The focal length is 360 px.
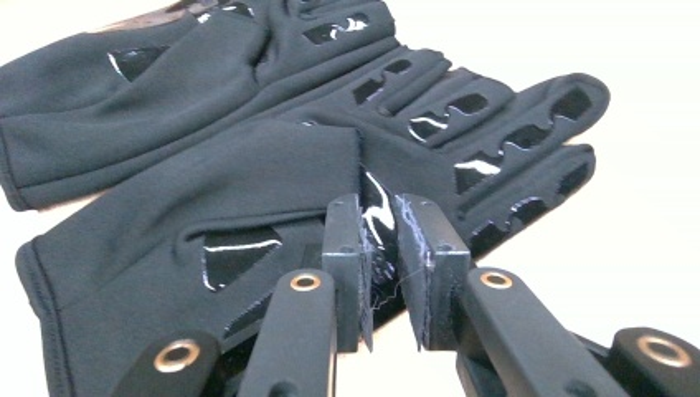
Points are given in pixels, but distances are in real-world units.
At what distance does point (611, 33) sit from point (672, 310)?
0.131 metres

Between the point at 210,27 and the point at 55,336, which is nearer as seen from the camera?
the point at 55,336

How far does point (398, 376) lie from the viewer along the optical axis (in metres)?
0.115

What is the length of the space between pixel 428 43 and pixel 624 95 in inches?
3.59

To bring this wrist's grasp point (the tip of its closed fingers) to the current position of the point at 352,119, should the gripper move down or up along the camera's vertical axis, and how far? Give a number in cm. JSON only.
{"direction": "up", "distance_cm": 3.9}

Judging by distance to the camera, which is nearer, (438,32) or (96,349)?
(96,349)

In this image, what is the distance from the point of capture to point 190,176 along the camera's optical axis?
134mm

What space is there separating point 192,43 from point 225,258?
11.2cm

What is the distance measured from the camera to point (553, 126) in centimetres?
14.6

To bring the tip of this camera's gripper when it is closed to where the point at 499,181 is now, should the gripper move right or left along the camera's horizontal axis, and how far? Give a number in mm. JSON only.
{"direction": "right", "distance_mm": 46}

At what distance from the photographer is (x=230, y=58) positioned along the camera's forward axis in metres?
0.171

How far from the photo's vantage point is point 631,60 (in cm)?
16.7

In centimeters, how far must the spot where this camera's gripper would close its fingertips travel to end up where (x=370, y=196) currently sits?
1.8

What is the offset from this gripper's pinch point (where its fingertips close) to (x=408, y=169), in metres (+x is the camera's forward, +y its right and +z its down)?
(0.023, 0.013, -0.017)

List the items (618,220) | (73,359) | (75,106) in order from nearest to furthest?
(73,359) < (618,220) < (75,106)

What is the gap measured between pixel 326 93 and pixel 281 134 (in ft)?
0.126

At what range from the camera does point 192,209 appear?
0.435 ft

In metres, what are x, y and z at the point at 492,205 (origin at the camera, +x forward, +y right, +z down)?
(0.127, 0.051, 0.003)

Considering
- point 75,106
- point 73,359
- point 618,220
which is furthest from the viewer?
point 75,106

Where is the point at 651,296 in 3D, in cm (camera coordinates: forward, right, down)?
(12.2, 10.4, 3.4)

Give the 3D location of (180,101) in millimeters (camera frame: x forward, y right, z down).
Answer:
(164, -77, -44)

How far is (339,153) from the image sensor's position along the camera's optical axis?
0.137 m

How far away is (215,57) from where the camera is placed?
171 mm

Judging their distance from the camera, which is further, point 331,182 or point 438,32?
point 438,32

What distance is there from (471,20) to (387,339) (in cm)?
16.2

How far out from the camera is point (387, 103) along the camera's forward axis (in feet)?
0.528

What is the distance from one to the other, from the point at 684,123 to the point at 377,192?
0.451 ft
